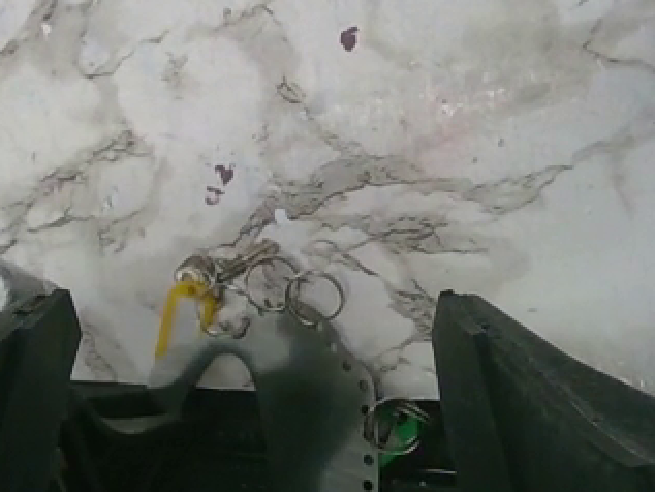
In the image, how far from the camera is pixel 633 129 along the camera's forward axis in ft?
0.876

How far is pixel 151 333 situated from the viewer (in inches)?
14.66

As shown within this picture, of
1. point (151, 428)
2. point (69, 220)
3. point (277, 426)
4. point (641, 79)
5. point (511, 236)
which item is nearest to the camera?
point (641, 79)

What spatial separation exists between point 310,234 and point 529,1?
121 millimetres

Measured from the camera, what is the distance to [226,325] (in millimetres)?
350

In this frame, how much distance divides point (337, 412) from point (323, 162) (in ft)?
0.326

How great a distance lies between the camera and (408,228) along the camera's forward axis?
0.307 m

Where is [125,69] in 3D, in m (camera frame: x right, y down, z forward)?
(-0.095, -0.083, 0.371)

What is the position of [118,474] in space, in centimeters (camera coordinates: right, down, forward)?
(-7.6, 8.2, 29.2)

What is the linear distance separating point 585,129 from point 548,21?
0.039 meters

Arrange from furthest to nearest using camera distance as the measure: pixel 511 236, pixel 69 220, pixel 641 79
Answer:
pixel 69 220, pixel 511 236, pixel 641 79

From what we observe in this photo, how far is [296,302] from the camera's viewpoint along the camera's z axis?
0.333 metres

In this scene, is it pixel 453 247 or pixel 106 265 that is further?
pixel 106 265

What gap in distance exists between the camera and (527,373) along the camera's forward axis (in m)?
0.104

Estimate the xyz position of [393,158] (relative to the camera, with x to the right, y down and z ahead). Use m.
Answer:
(0.025, -0.033, 0.308)

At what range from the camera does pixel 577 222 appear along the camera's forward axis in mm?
278

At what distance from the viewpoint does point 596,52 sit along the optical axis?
0.889ft

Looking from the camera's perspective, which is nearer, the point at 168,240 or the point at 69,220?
the point at 168,240

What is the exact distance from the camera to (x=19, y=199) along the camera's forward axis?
0.411 m

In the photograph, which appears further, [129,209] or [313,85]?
[129,209]

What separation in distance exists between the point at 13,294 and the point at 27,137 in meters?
0.205

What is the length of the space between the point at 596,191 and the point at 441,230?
56mm

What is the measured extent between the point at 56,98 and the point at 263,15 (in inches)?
4.96
